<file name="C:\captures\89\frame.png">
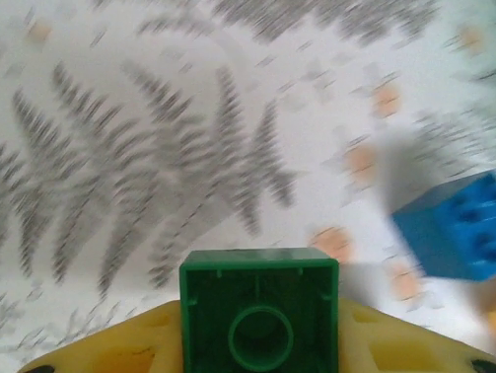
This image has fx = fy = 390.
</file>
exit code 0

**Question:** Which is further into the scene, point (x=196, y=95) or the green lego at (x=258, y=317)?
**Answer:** point (x=196, y=95)

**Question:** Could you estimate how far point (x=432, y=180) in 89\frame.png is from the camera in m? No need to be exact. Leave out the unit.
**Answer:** 0.18

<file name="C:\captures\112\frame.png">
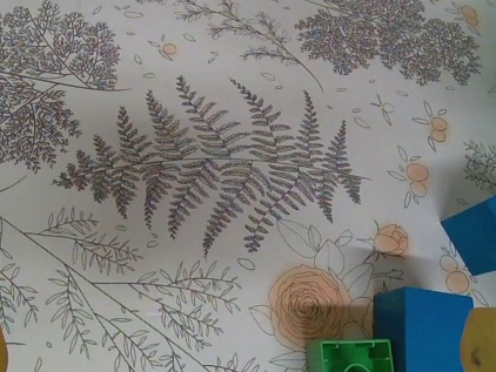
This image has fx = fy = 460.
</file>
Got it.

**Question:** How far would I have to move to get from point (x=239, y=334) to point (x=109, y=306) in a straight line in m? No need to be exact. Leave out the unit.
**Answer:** 0.06

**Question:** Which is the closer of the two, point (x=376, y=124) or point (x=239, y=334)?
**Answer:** point (x=239, y=334)

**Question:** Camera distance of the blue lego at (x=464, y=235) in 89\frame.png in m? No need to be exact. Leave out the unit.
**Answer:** 0.14

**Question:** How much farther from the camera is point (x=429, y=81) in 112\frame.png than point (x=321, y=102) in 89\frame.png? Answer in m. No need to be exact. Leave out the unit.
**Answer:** 0.10

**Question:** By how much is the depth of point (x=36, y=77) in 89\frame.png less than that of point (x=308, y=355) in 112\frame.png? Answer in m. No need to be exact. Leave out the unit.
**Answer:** 0.04

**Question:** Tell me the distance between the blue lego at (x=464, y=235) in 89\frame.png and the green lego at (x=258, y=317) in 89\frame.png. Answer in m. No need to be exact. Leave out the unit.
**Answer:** 0.10

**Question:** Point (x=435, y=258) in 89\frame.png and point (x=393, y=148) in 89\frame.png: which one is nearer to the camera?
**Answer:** point (x=435, y=258) in 89\frame.png

